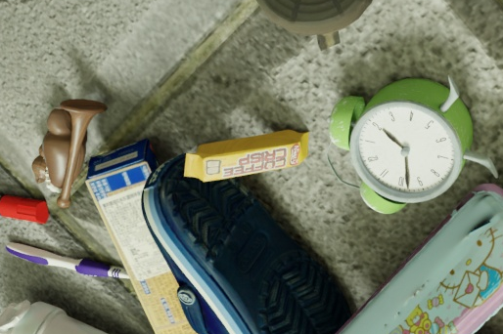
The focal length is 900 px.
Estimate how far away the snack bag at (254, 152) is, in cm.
67.9
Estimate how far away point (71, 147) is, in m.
0.746
